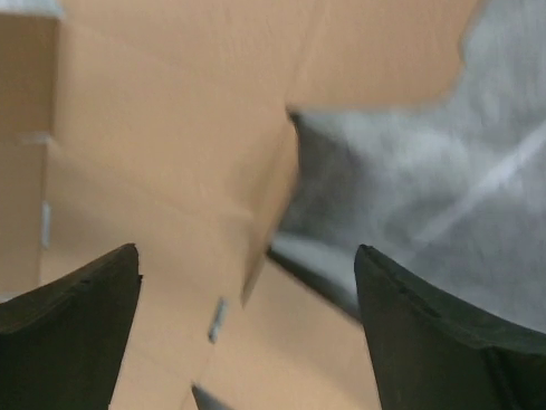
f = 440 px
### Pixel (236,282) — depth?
Depth: 20.2 cm.

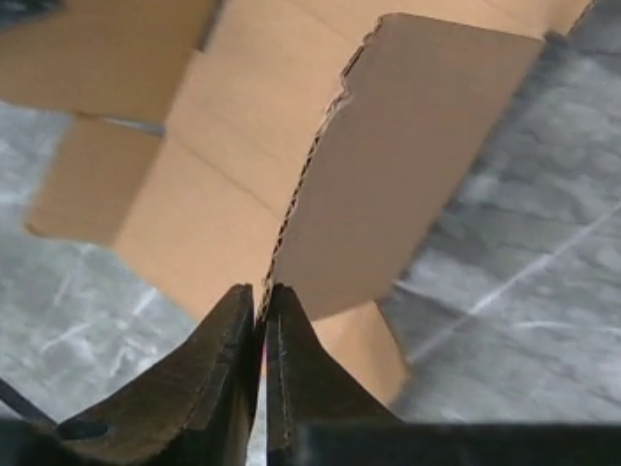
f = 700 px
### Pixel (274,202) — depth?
Depth: 26.2 cm.

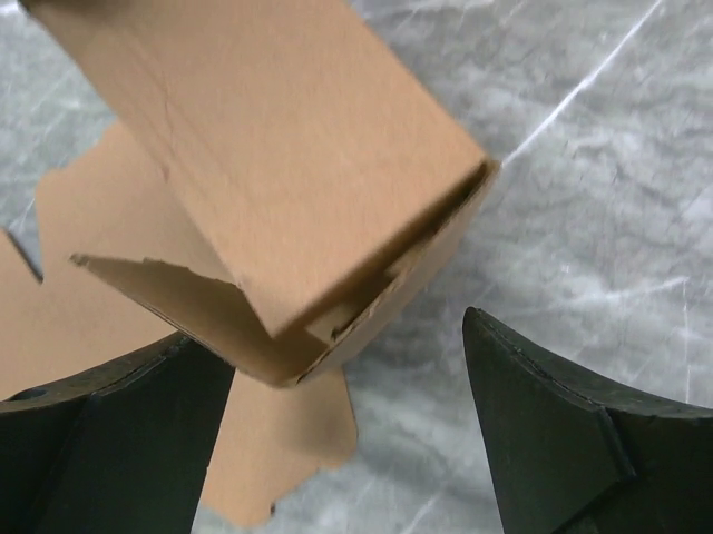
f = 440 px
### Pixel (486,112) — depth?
Depth: 19.2 cm.

